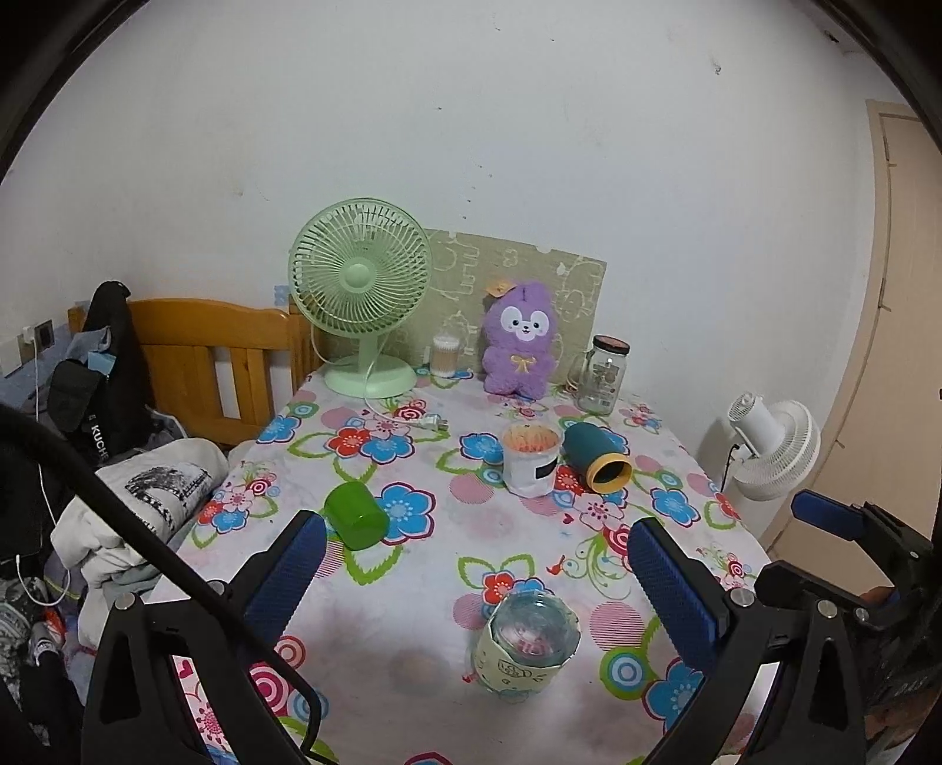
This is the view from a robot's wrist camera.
**Which object is larger in real-world size, the green cup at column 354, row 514 or the purple plush toy?**
the purple plush toy

**To get to the green cup in this view, which way must the purple plush toy slide, left or right?**
left

**Quick one: is the green cup closer to the lens than the purple plush toy, or farther?**
closer

